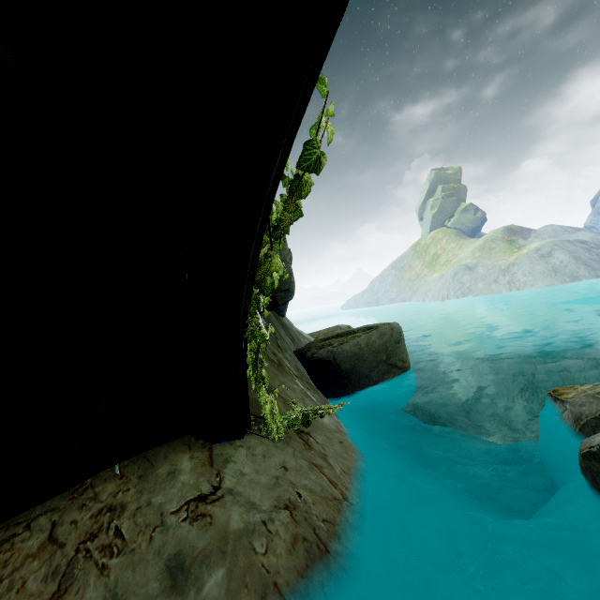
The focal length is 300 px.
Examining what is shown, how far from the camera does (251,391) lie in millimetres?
5059

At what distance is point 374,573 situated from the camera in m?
3.07

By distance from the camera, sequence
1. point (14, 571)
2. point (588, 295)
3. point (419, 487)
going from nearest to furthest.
point (14, 571) → point (419, 487) → point (588, 295)

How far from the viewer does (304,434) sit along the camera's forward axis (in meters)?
4.64

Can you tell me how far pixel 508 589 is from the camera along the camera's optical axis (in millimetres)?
2838

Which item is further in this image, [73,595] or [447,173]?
[447,173]

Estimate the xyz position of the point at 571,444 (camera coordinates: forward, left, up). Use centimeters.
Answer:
(447, -405, -216)

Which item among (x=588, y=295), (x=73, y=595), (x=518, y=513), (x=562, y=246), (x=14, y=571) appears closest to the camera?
(x=73, y=595)

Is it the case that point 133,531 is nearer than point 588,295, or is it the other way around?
point 133,531

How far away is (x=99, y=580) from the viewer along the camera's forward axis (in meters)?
2.76

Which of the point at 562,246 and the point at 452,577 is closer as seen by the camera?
the point at 452,577

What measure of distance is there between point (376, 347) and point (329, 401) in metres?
2.01

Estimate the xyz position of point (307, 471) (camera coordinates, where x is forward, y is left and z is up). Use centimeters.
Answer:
(394, -10, -225)

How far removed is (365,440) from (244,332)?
13.2ft

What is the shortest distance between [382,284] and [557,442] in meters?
57.8

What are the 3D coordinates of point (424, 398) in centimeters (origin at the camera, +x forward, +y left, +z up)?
(2503, -1036, -825)

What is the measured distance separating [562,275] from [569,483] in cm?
3296

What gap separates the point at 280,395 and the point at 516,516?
440cm

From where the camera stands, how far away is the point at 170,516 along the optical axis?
124 inches

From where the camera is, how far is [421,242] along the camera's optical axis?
6041 cm

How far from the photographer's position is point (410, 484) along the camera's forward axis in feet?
15.2

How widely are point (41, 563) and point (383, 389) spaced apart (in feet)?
24.2

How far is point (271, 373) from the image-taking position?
19.7 feet
